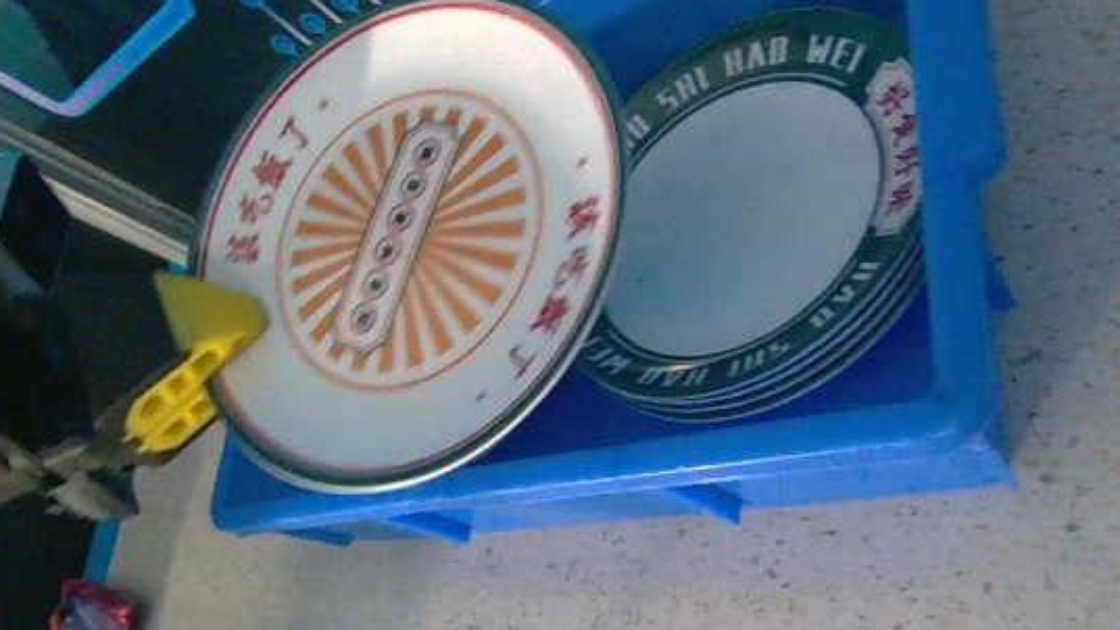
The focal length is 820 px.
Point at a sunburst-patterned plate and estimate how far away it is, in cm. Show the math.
Position in the image: (414, 201)
Edges: (230, 421), (590, 61)
Apparent size = sqrt((590 - 230)^2 + (421 - 61)^2) = 509 px
Real size ≈ 17.4 cm
Distance = focal length * real size / apparent size = 820 * 17.4 / 509 = 28.0 cm
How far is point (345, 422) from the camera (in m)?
0.278
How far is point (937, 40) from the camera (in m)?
0.232
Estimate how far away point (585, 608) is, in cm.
36.8
